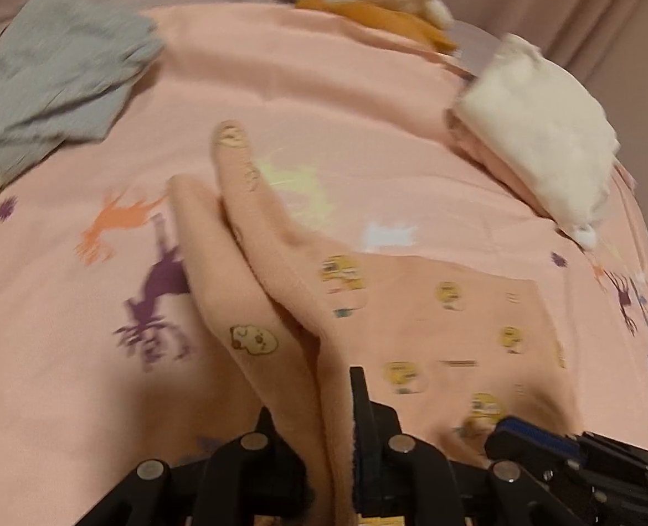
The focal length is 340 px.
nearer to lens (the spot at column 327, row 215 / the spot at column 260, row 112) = the spot at column 327, row 215
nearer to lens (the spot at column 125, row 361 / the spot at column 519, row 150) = the spot at column 125, row 361
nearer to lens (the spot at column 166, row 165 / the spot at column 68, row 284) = the spot at column 68, row 284
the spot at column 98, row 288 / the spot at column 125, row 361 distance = 5.7 cm
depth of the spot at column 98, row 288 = 19.4 cm
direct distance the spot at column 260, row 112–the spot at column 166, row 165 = 13.6 cm
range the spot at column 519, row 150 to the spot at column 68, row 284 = 49.7 cm
